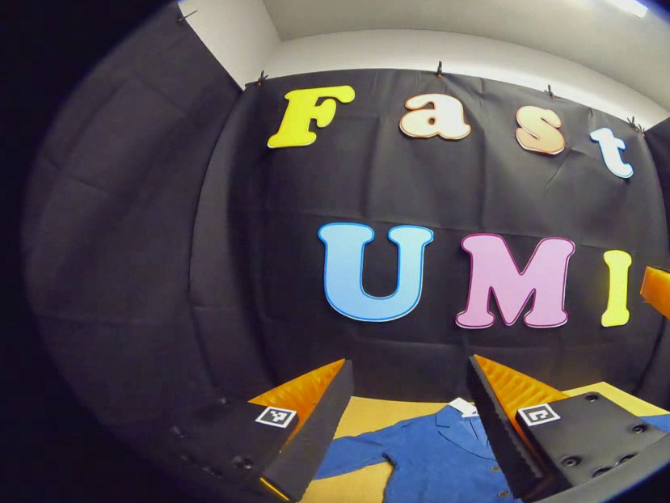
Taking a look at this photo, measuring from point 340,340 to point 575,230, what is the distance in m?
0.86

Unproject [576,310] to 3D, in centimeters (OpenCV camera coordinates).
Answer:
(74.5, 22.5, 52.9)

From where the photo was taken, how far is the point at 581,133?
1.772 feet

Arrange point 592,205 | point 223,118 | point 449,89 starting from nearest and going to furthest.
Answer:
point 592,205, point 449,89, point 223,118

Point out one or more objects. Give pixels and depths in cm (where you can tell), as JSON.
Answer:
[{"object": "yellow table", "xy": [362, 417], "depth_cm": 60.7}, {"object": "blue garment", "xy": [430, 465]}]

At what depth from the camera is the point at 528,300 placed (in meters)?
0.59

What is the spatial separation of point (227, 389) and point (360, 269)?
0.69 metres

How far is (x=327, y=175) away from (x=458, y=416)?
0.90 metres

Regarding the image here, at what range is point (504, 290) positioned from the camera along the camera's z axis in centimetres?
61.8

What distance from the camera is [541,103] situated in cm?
59.6

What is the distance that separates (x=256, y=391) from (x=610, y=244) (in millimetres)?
1430

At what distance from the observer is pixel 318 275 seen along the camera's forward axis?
77.3 cm

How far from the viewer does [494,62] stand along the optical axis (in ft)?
2.34

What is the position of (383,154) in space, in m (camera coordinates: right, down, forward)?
(0.135, -0.339, 0.736)

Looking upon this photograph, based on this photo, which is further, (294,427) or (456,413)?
(456,413)

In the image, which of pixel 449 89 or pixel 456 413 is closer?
pixel 456 413

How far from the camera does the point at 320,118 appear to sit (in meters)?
0.80

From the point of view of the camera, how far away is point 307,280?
78.2 centimetres
